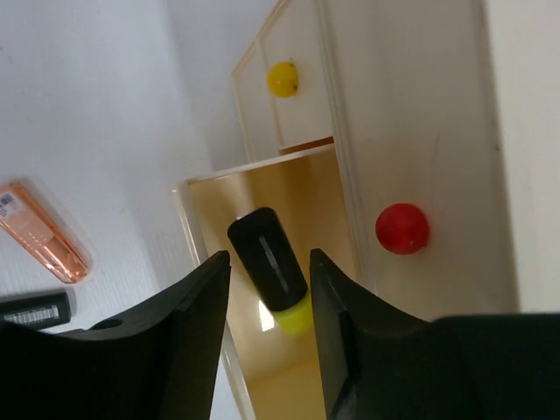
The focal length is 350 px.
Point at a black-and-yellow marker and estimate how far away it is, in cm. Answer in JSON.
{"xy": [267, 262], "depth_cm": 16.9}
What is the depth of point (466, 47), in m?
0.09
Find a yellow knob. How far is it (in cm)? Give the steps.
Location: (282, 79)
Edges: (282, 61), (282, 98)
Size in the image = 98 - 61 = 37 px
Actual size ≈ 1.9 cm
Distance = focal length * actual size / size in the image = 350 * 1.9 / 37 = 18.0 cm
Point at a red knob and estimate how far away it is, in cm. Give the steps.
Location: (402, 227)
Edges: (375, 229), (430, 229)
Size in the image = 430 - 375 = 55 px
Actual size ≈ 1.9 cm
Distance = focal length * actual size / size in the image = 350 * 1.9 / 55 = 12.1 cm
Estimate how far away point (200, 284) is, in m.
0.10
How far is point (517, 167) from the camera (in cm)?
9.1
